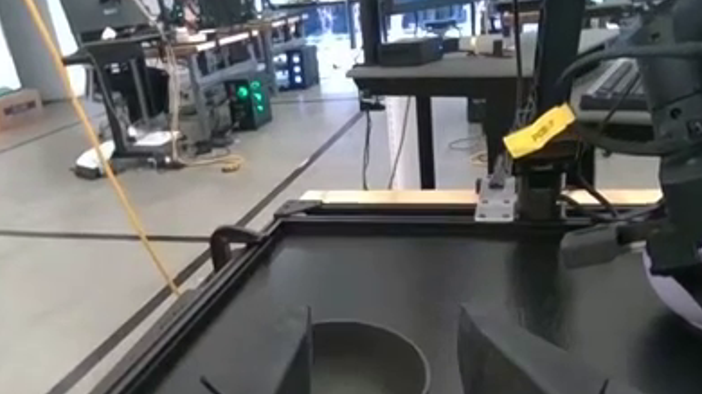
camera-to-point at (x=670, y=51) distance = 0.3 metres
the point at (x=350, y=146) / the point at (x=67, y=189) distance = 2.2 metres
far object the point at (x=67, y=189) vs the point at (x=36, y=252) = The point at (x=67, y=189)
farther one between the point at (x=350, y=146) and the point at (x=404, y=67) = The point at (x=350, y=146)
sensor-to-point at (x=116, y=31) distance = 4.9 metres
